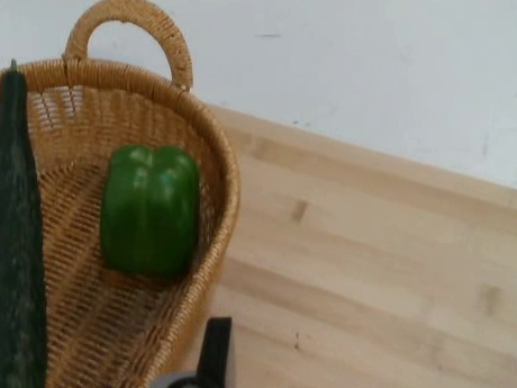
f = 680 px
A person stands in front of the camera, facing it. Which of their hands, left or right, is farther from the glossy green bell pepper at <151, 195>?

left

Would the glossy green bell pepper at <151, 195> have to move rightward in the picture to reach its centre?

yes

